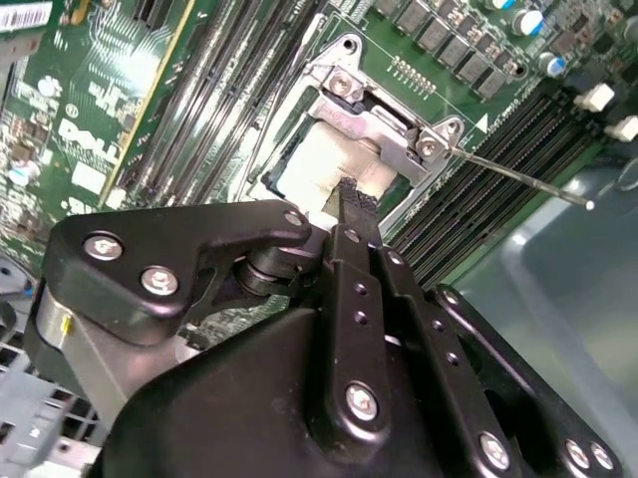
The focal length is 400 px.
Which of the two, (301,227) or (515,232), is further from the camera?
(515,232)

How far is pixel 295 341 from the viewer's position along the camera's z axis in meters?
0.078

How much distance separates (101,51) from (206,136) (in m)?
0.051

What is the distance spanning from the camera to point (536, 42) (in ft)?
0.497

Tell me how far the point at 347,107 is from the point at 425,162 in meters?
0.044

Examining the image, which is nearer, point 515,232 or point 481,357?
point 481,357

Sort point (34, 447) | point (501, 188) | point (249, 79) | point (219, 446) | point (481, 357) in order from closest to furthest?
1. point (219, 446)
2. point (481, 357)
3. point (249, 79)
4. point (501, 188)
5. point (34, 447)

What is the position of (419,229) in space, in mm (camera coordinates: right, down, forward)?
(51, -4, 197)

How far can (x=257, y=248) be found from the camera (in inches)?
4.00

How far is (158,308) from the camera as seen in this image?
66 mm

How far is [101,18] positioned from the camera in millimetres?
148

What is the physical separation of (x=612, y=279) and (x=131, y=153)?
19.1 centimetres

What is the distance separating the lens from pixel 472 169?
0.578 ft

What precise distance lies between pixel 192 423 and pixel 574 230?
0.594 feet

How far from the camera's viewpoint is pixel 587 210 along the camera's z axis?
17.5cm

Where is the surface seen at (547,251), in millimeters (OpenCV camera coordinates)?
(106, 7, 181)

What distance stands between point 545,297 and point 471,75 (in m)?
0.098

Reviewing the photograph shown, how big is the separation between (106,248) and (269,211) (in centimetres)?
4.7

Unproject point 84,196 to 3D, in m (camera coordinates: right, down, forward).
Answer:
(-0.113, -0.020, 0.190)

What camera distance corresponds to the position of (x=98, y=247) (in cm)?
7.0

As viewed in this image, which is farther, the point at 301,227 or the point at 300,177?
the point at 300,177

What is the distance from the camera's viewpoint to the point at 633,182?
159 millimetres

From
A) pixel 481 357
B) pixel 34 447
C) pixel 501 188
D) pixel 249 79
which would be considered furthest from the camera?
pixel 34 447
